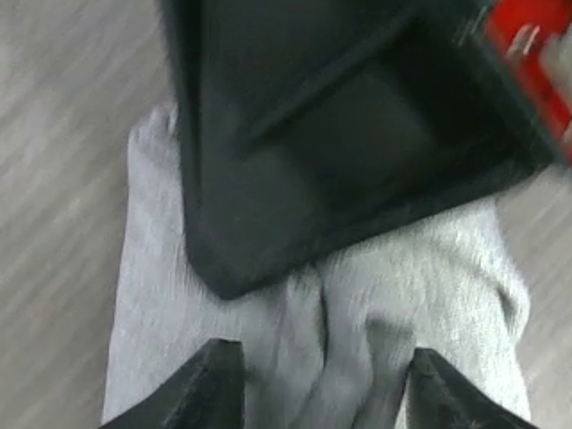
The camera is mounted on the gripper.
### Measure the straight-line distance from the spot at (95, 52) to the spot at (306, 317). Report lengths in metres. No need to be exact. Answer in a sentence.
The spot at (95, 52) and the spot at (306, 317) are 0.09m apart.

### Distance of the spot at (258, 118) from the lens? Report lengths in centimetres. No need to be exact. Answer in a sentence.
Along the camera's viewing axis, the spot at (258, 118) is 11cm out.

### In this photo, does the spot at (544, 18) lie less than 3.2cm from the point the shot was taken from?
no

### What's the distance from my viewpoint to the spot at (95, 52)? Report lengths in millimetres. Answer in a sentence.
The spot at (95, 52) has a depth from the camera of 188mm.

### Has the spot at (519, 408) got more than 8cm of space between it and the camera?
yes

